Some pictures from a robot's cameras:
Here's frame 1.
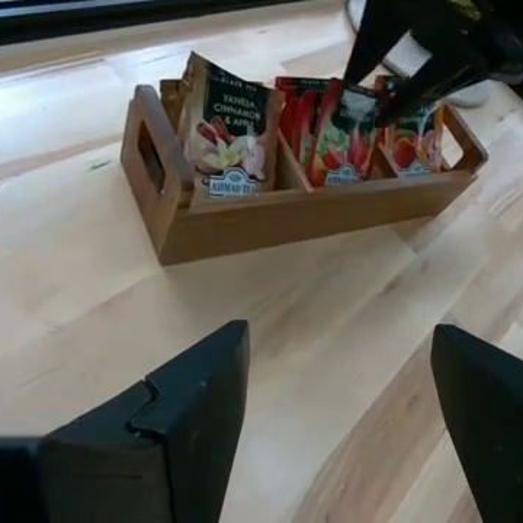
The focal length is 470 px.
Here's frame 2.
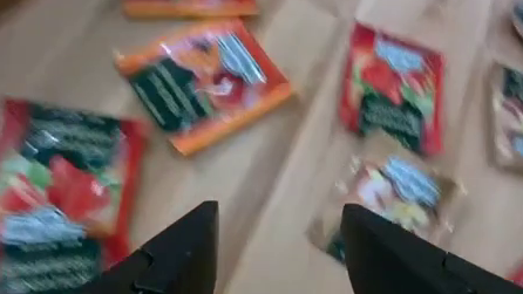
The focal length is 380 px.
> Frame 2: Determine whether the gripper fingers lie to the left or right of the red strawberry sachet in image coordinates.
right
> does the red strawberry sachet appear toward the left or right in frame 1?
right
